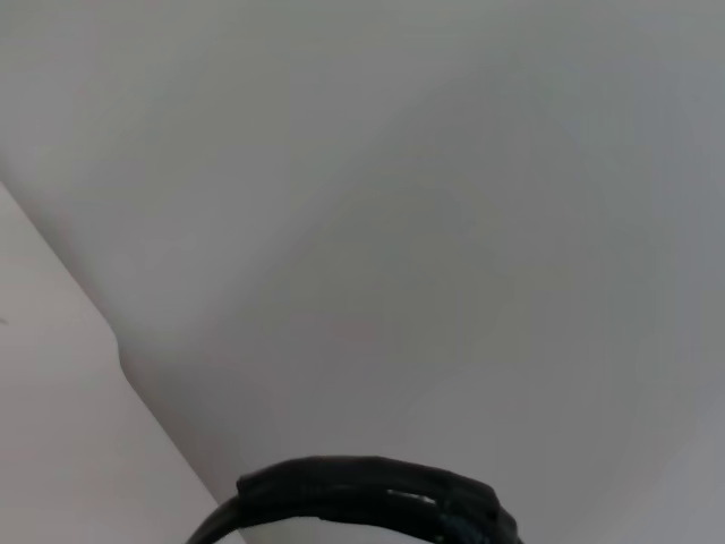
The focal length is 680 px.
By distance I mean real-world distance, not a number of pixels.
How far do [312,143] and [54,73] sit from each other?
25.8 cm

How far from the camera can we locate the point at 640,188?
0.41 meters

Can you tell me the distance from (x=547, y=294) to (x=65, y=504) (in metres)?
0.29

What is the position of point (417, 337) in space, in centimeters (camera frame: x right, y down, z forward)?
(3.1, 4.2, 44.8)

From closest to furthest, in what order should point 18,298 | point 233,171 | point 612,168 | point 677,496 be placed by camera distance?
point 677,496 → point 612,168 → point 18,298 → point 233,171

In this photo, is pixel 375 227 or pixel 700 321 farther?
pixel 375 227

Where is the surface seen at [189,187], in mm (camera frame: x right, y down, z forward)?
(-139, -66, 529)

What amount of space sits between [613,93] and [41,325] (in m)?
0.40

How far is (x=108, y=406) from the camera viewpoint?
44.4 cm

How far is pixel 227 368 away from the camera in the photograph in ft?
1.62

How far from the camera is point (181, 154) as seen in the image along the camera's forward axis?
536 millimetres

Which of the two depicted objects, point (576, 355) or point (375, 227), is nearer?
point (576, 355)

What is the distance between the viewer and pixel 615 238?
0.41 metres

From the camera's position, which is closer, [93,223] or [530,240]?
[530,240]

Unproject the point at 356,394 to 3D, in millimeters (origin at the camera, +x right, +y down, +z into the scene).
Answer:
(-9, 81, 456)

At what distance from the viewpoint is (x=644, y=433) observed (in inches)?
15.43

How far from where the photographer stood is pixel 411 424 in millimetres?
440

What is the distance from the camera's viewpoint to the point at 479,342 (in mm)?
433

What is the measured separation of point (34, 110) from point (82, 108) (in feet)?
0.17

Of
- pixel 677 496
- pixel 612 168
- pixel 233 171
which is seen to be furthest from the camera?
pixel 233 171

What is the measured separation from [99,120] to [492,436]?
401 mm

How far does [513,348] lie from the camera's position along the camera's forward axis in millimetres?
425
